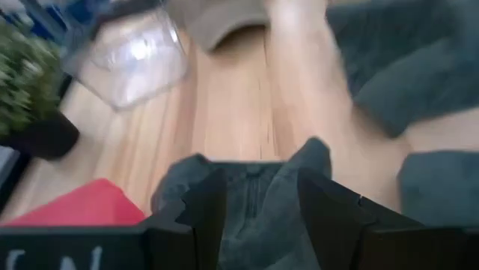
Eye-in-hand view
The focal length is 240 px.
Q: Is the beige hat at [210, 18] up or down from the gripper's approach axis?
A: Up.
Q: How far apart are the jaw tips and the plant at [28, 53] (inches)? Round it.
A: 13 inches.
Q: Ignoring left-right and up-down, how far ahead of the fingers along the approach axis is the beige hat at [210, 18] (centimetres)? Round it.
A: 38 centimetres.
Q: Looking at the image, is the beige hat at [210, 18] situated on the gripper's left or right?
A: Left.
